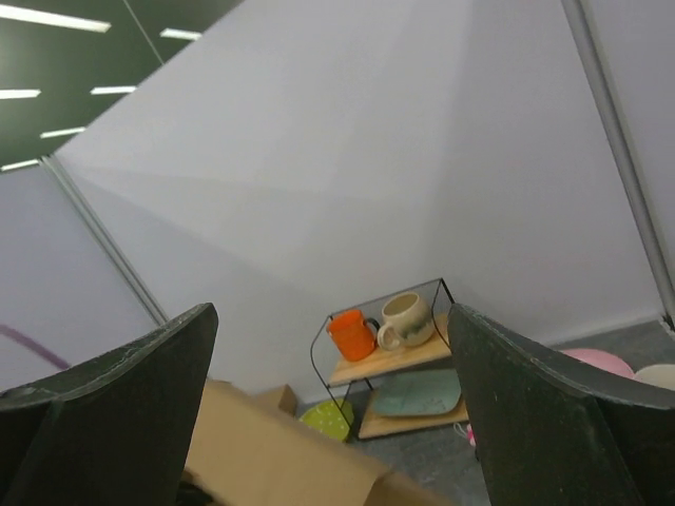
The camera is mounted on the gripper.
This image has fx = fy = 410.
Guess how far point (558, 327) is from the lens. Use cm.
About 91.1 cm.
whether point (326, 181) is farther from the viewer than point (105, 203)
No.
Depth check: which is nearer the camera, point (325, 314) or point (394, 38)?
Point (394, 38).
